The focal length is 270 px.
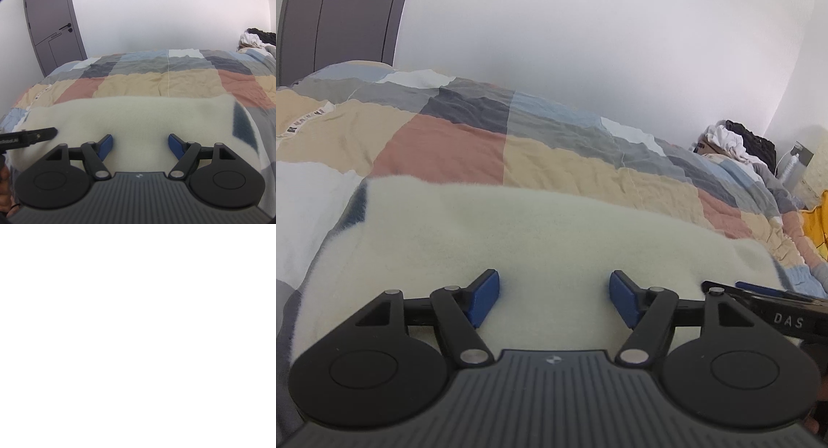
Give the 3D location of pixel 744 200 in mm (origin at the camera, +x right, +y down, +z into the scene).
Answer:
(592, -69, 704)

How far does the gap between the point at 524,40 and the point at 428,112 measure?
30.34 inches

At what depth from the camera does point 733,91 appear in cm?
119.4

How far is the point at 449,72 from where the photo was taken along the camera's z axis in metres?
1.033

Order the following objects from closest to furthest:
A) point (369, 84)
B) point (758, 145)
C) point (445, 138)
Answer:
point (445, 138)
point (369, 84)
point (758, 145)

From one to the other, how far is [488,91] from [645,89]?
0.867 m

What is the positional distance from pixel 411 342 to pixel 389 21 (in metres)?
1.350

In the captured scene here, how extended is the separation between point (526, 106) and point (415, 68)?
76.9 cm

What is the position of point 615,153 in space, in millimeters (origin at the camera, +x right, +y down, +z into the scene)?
(133, -148, 562)

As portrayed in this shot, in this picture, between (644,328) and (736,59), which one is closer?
(644,328)

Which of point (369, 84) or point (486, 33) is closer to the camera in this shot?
point (369, 84)

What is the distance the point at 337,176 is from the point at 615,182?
0.417 meters

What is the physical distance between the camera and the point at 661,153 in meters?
0.697

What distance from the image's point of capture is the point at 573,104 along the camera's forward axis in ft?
3.950

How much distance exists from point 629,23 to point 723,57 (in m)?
0.575

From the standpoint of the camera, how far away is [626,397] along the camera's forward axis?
0.159 feet

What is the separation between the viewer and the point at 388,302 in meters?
0.086

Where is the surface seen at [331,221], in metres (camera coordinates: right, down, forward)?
(-0.221, 0.000, 0.213)

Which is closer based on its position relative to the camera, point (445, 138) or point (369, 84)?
point (445, 138)

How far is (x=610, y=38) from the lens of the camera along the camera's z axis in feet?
3.311

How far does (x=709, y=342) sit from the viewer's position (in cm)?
6.2

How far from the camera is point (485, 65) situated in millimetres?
1036

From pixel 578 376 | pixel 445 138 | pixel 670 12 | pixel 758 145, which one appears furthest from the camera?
pixel 758 145
